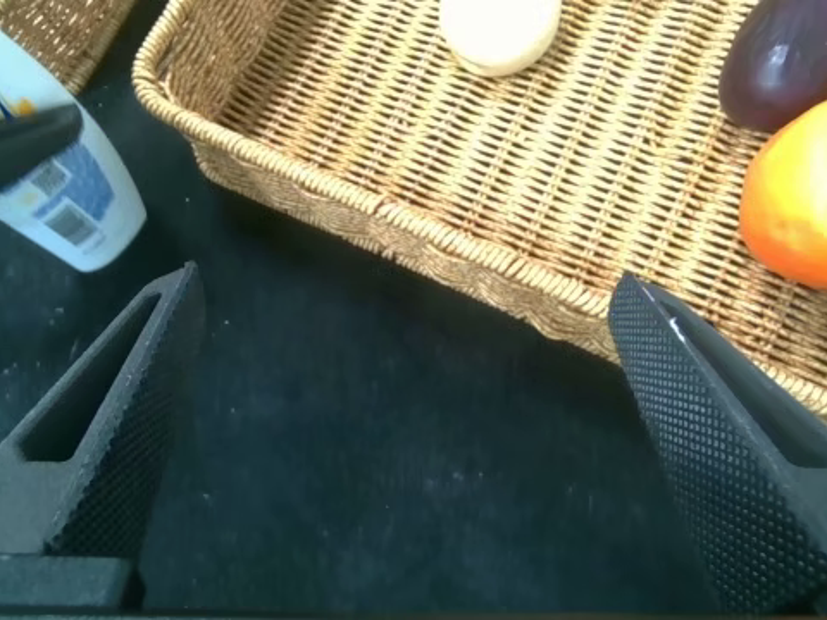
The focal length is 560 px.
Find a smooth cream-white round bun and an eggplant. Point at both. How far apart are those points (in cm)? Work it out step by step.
Smooth cream-white round bun: pixel (497, 31), depth ≈ 26.4 cm
Eggplant: pixel (800, 42), depth ≈ 22.2 cm
Offset in the image plane ≈ 11.5 cm
Depth offset = 26.4 − 22.2 = 4.2 cm
Distance = √(offset in the image plane² + depth offset²) = √(11.5² + 4.2²) = 12.2 cm
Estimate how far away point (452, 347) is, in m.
0.265
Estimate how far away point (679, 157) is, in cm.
26.5
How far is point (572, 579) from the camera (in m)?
0.235
